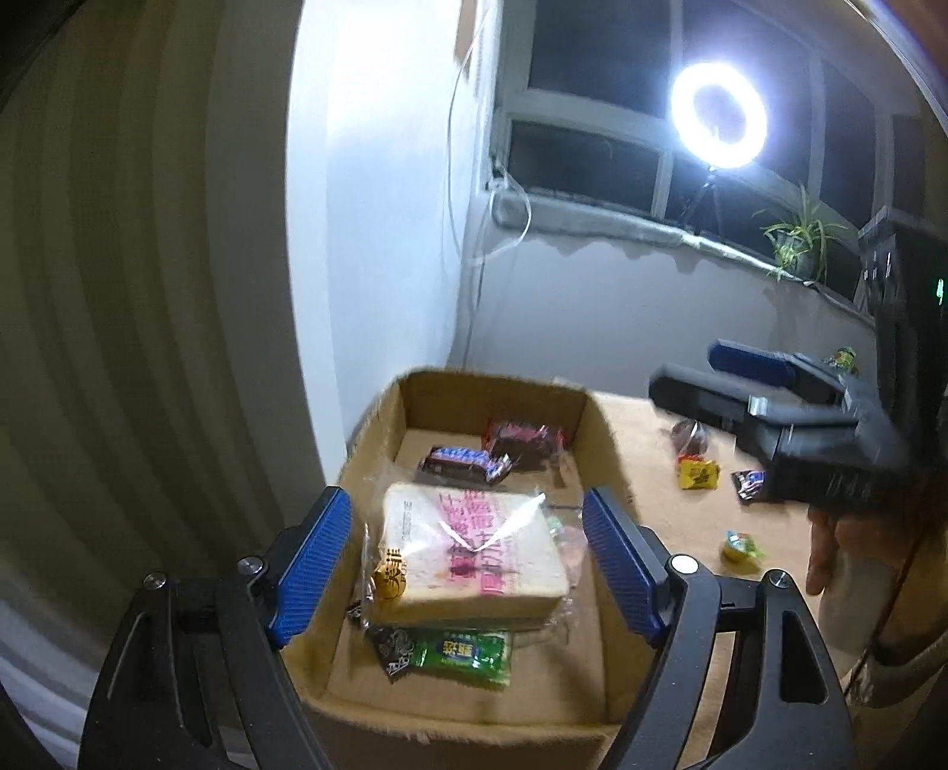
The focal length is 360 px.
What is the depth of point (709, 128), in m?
0.538
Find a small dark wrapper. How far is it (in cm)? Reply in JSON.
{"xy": [531, 448], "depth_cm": 28.1}
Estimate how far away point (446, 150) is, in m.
0.380
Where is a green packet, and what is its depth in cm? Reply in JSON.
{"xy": [472, 656], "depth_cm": 15.3}
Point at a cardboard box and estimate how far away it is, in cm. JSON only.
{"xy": [567, 699], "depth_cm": 14.0}
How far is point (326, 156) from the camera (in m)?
0.131
